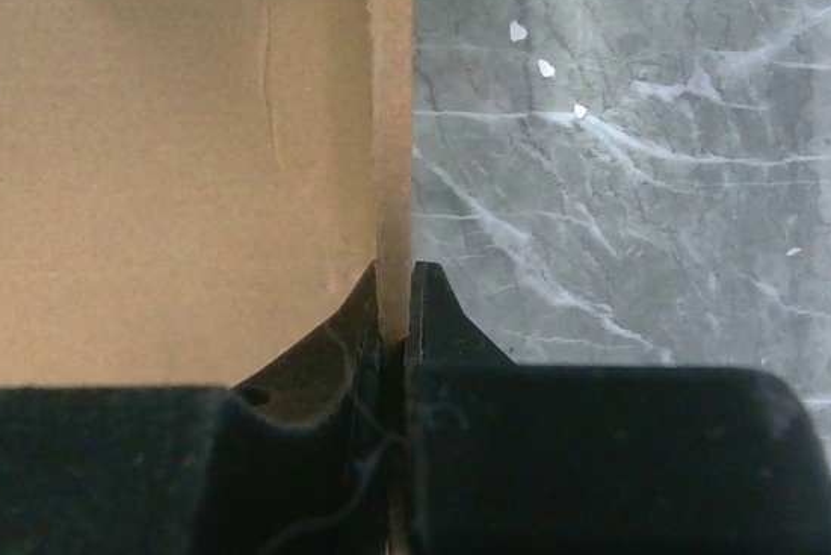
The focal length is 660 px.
Ignoring sideways offset, the plain brown corrugated cardboard box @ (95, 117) is ahead of the fingertips along the approach axis by 0.8 in.
Measured against the claw, the plain brown corrugated cardboard box lies left.
